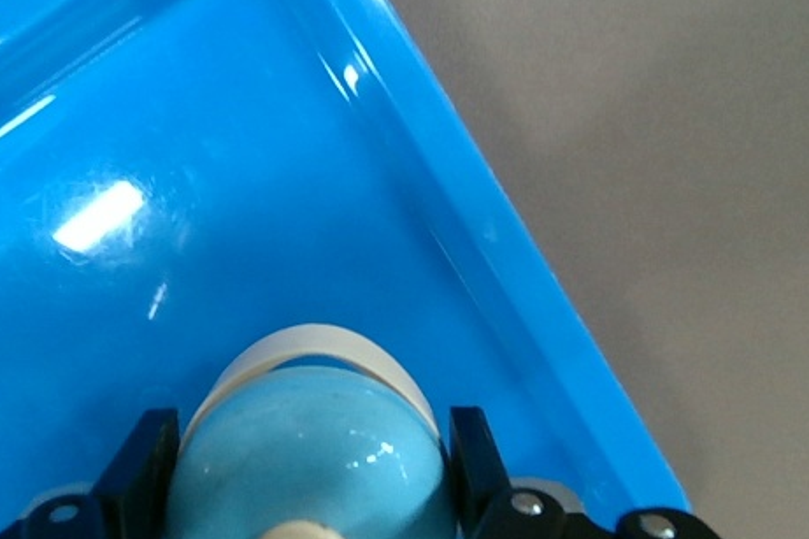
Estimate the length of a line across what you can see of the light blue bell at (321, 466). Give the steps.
True size: about 5.1 cm
Edge pixels: (176, 466), (444, 466)
Size in pixels = 444 - 176 = 268 px
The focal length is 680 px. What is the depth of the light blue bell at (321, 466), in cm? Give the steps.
Depth = focal length * true size / size in pixels = 680 * 5.1 / 268 = 12.9 cm
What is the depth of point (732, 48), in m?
0.211
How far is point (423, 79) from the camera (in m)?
0.184
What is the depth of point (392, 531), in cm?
11.9
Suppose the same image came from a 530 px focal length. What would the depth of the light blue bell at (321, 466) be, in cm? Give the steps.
Depth = focal length * true size / size in pixels = 530 * 5.1 / 268 = 10.1 cm
